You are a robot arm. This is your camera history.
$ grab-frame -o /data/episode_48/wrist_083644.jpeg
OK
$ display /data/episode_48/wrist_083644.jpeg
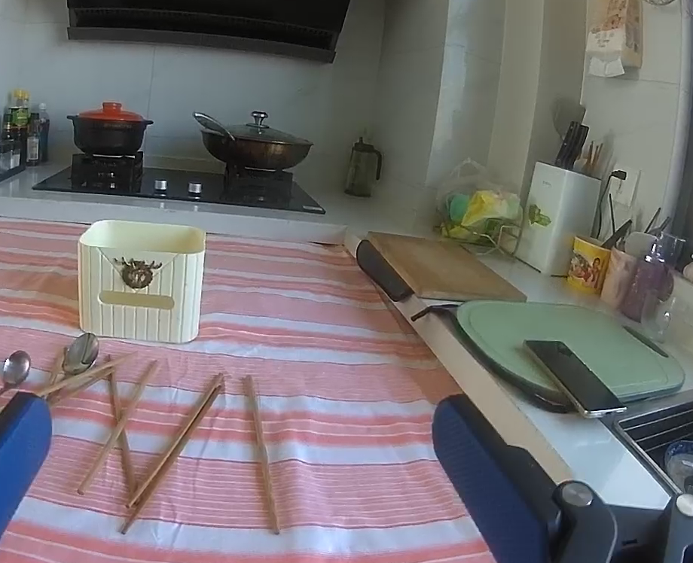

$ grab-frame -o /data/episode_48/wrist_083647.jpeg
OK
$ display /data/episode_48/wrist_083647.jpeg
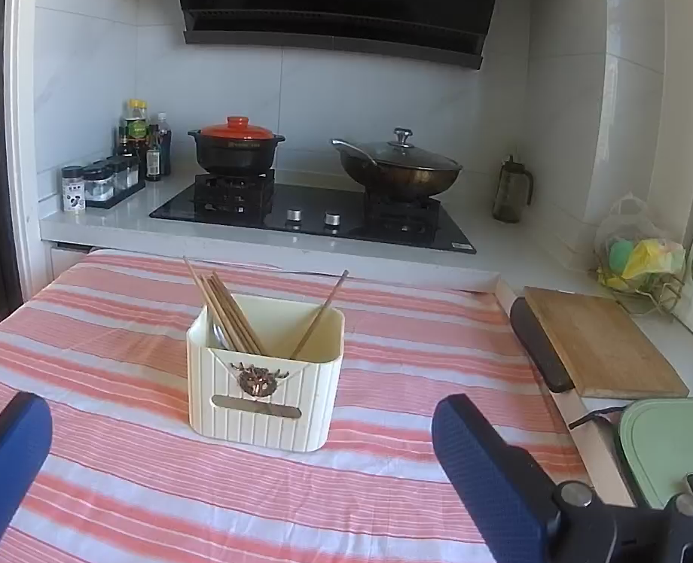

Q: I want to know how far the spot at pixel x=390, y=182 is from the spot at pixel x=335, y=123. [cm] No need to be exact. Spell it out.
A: forty-three centimetres
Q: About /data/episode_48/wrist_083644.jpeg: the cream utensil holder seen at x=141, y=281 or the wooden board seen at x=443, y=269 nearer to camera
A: the cream utensil holder
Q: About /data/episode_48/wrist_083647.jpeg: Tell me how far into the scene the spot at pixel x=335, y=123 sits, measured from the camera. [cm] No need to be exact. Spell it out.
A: one hundred thirty-seven centimetres
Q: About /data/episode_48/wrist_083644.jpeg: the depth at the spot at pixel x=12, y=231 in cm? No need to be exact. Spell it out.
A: seventy-eight centimetres
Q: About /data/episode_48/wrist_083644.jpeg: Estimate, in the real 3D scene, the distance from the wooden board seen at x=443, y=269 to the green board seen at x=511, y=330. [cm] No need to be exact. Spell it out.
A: twenty-three centimetres
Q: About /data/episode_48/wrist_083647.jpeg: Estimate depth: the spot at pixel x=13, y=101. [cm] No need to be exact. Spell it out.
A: seventy-one centimetres
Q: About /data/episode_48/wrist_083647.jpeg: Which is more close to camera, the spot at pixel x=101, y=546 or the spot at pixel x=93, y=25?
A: the spot at pixel x=101, y=546
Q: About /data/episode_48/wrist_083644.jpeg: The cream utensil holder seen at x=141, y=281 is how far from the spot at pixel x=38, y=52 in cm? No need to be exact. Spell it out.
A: one hundred twenty-six centimetres
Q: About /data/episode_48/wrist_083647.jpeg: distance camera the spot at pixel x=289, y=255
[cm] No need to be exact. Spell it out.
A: ninety-two centimetres
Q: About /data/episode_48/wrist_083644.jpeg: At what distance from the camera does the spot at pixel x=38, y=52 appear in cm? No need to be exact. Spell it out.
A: one hundred sixteen centimetres
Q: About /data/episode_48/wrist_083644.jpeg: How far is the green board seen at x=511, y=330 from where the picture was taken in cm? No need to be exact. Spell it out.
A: sixty-three centimetres
